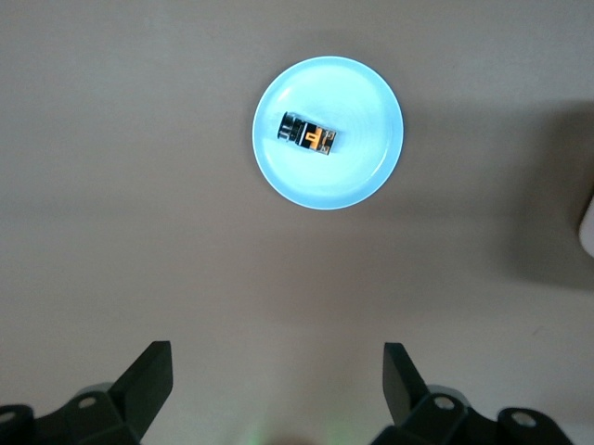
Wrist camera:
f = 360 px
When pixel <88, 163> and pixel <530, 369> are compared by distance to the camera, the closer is pixel <88, 163>.
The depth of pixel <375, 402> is 62 centimeters.
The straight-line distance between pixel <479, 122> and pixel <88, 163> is 52 centimeters.
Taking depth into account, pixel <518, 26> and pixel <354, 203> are 28 centimeters apart.
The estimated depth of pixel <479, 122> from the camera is 45 centimeters.
